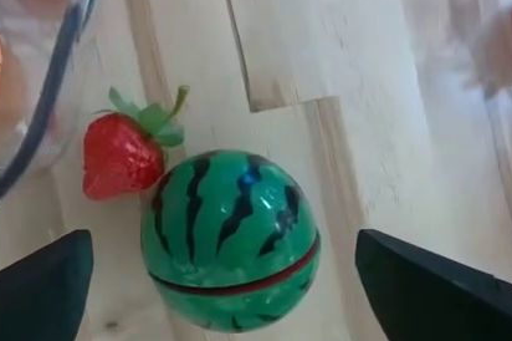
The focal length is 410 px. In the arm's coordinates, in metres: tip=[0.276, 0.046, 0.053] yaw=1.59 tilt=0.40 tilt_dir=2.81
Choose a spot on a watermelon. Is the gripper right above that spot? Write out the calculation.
Watermelon: pixel (229, 238)
Spot straight below the gripper: (229, 241)
Gap right in the image ≈ 0.000 m
Gap up in the image ≈ 0.000 m
Image right, in the arm's axes = (cos(yaw), sin(yaw)) = (cos(1.59), sin(1.59)) = (-0.019, 1.000)
Image up, in the arm's axes = (-sin(yaw), cos(yaw)) = (-1.000, -0.019)
Move = gap right × image right + gap up × image up = 0.000 × (-0.019, 1.000) + 0.000 × (-1.000, -0.019) = (0.000, 0.000) m
Goal = tip + move = (0.276, 0.046) + (0.000, 0.000) = (0.276, 0.046) m
Distance to move = √(0.000² + 0.000²) = 0.000 m
Lined up (within 0.02 m)? 0.000 < 0.02, so yes
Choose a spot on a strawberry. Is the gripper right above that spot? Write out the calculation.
Strawberry: pixel (118, 153)
Spot straight below the gripper: (229, 241)
Gap right in the image ≈ -0.033 m
Gap up in the image ≈ 0.027 m
Image right, in the arm's axes = (cos(yaw), sin(yaw)) = (cos(1.59), sin(1.59)) = (-0.019, 1.000)
Image up, in the arm's axes = (-sin(yaw), cos(yaw)) = (-1.000, -0.019)
Move = gap right × image right + gap up × image up = -0.033 × (-0.019, 1.000) + 0.027 × (-1.000, -0.019) = (-0.026, -0.034) m
Goal = tip + move = (0.276, 0.046) + (-0.026, -0.034) = (0.250, 0.012) m
Distance to move = √((-0.026)² + (-0.034)²) = 0.043 m
Lined up (within 0.02 m)? 0.043 ≥ 0.02, so no
